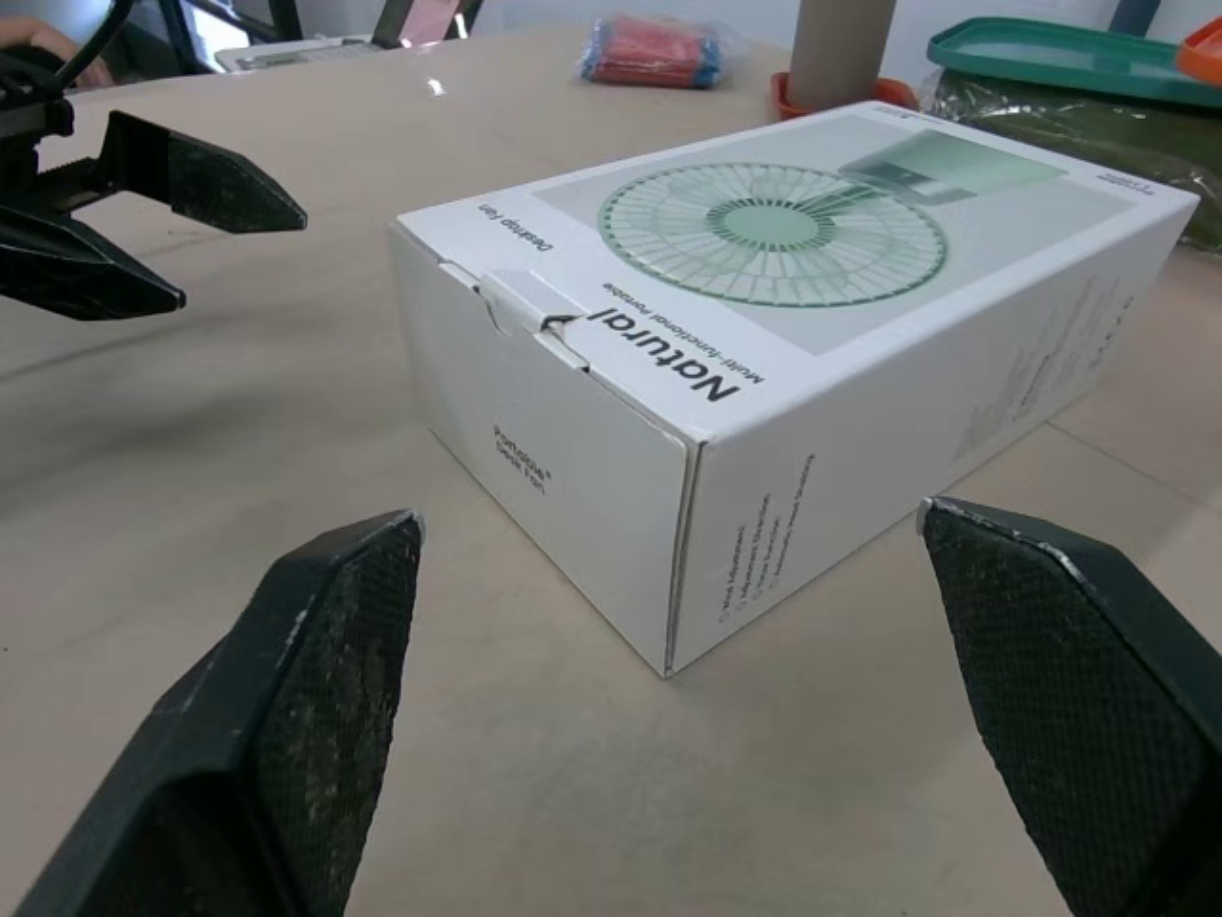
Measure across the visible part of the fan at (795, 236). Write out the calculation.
Physical span ≈ 10.8 cm
Endpoints: (599, 220), (946, 249)
Span in the image = √((946 − 599)² + (249 − 220)²) = 348 px
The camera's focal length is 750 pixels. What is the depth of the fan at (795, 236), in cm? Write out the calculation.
Distance from the camera = focal length × physical span ÷ span in the image = 750 × 10.8 ÷ 348 = 23.3 cm
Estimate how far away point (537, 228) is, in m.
0.238
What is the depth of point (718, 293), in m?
0.208
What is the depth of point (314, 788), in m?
0.065
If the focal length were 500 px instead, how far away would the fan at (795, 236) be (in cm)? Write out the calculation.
Distance from the camera = focal length × physical span ÷ span in the image = 500 × 10.8 ÷ 348 = 15.5 cm
